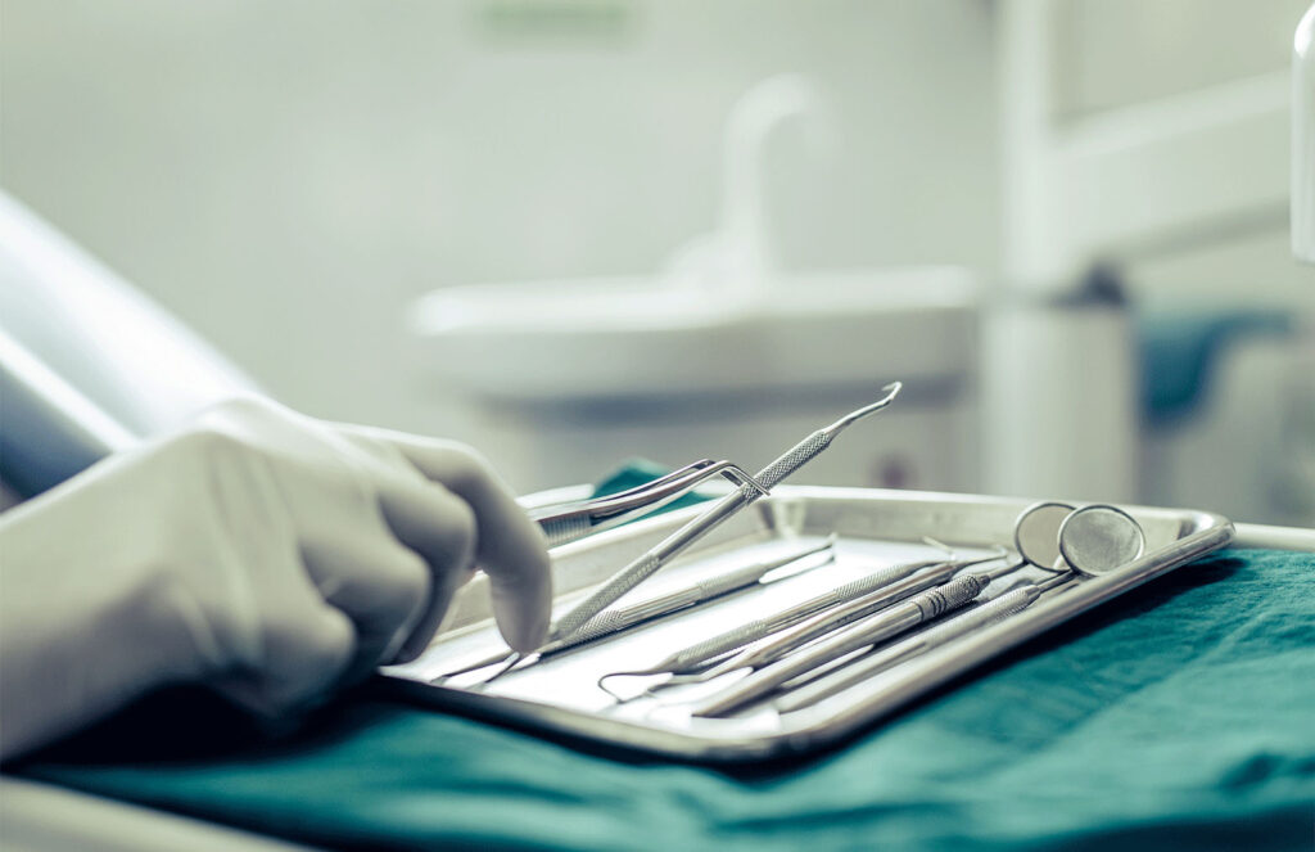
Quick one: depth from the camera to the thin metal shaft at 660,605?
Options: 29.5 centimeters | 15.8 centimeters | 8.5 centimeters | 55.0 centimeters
55.0 centimeters
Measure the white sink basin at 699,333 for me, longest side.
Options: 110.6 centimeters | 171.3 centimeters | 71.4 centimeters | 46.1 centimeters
46.1 centimeters
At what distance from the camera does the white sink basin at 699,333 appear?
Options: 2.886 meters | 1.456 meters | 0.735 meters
1.456 meters
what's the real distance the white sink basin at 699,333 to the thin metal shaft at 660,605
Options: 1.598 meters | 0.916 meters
0.916 meters
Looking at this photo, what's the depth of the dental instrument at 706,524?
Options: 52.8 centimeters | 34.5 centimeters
52.8 centimeters
